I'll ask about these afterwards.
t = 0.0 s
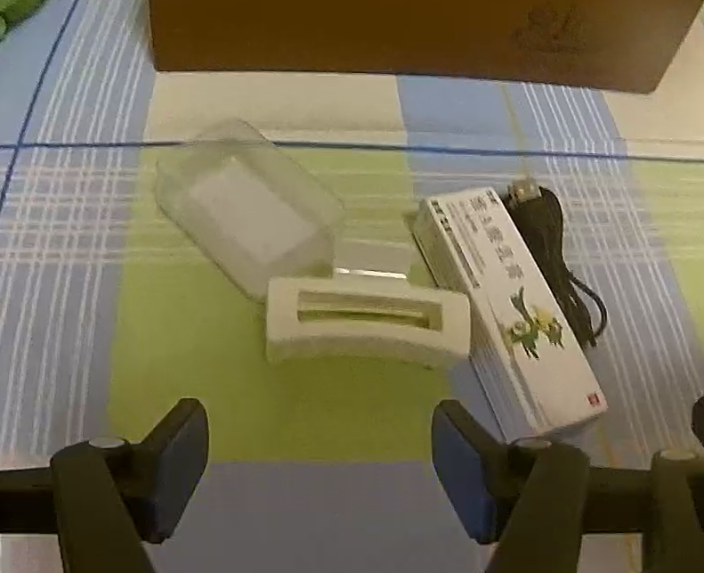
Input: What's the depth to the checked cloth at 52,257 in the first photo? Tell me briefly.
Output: The checked cloth at 52,257 in the first photo sits about 0.295 m away.
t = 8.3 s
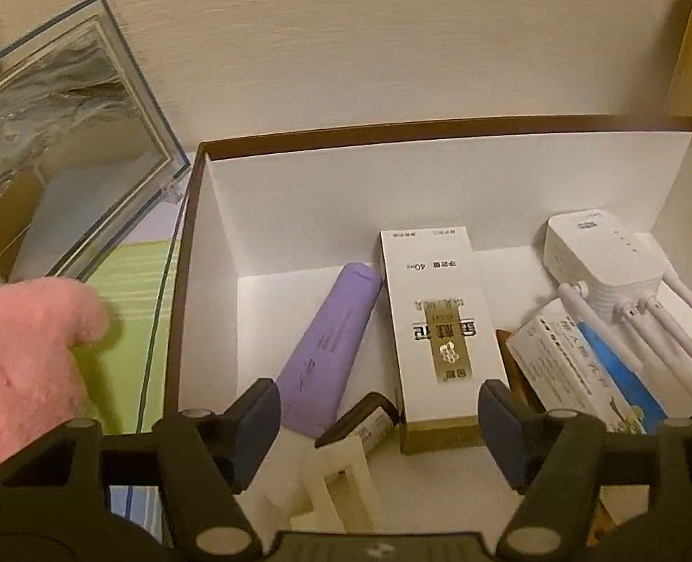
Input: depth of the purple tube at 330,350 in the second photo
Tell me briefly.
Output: Roughly 0.309 m.
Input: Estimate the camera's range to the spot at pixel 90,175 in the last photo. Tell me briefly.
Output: It's roughly 0.363 m from the lens.
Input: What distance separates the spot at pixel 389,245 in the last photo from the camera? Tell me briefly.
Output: 0.337 m or so.
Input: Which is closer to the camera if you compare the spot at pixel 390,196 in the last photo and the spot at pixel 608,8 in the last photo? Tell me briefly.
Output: the spot at pixel 390,196 in the last photo
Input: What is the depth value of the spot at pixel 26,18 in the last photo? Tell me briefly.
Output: 0.347 m or so.
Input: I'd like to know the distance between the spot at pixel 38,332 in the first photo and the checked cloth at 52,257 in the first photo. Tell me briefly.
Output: approx 0.041 m
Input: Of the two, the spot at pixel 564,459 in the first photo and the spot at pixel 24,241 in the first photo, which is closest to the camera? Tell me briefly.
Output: The spot at pixel 564,459 in the first photo is closest.
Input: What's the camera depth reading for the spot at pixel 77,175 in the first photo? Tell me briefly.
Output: Estimated at 0.322 m.
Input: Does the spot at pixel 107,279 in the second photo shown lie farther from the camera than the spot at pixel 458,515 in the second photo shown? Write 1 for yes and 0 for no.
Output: 1
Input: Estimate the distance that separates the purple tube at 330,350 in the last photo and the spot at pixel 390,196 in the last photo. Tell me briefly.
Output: Roughly 0.103 m in a straight line.
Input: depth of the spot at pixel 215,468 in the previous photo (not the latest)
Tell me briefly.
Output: Estimated at 0.254 m.
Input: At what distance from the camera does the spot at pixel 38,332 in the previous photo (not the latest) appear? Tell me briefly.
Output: Estimated at 0.273 m.
